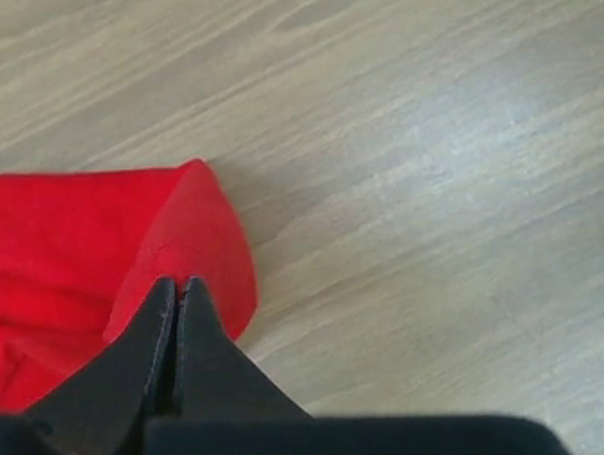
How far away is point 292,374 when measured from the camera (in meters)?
0.31

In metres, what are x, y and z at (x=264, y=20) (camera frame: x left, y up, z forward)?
(0.017, 0.093, 0.317)

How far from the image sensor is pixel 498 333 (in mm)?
304

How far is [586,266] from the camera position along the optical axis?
0.30 metres

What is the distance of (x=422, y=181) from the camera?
0.31 m

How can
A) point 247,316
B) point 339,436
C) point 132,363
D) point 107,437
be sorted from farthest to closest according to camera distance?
1. point 247,316
2. point 132,363
3. point 107,437
4. point 339,436

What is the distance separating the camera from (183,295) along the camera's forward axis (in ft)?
0.45

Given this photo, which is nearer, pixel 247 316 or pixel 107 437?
pixel 107 437

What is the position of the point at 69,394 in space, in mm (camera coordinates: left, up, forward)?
(29, -21, 86)

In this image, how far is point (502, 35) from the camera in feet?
1.00

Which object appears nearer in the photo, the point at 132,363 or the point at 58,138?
the point at 132,363

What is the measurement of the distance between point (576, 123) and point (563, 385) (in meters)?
0.11

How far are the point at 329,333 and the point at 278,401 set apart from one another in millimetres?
225

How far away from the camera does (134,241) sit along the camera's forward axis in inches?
11.71

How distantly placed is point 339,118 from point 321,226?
1.88 inches

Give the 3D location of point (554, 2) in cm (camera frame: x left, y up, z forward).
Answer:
(-10.4, 9.3, 30.4)

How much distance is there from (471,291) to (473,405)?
0.05 metres

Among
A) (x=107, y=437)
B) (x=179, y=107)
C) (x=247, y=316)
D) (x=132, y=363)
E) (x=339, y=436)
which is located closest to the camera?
(x=339, y=436)

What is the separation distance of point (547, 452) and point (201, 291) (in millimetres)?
108

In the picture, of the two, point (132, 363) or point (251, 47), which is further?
point (251, 47)

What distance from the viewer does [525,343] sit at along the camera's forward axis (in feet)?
0.99

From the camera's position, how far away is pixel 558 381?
0.988ft

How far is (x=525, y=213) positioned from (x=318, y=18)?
0.12 m
